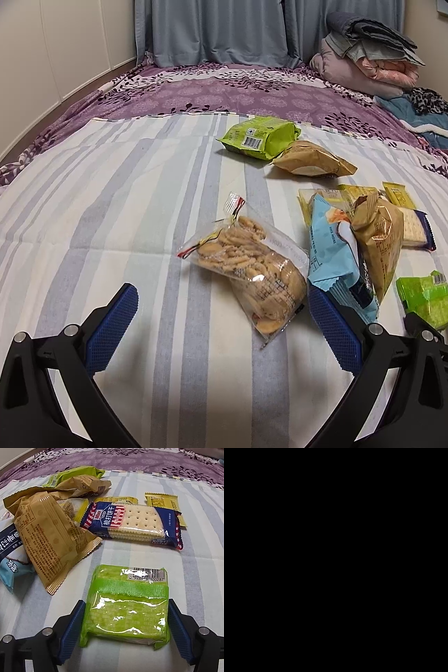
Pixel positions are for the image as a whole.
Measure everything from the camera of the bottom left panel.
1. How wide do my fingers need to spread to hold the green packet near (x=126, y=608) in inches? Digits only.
2.4
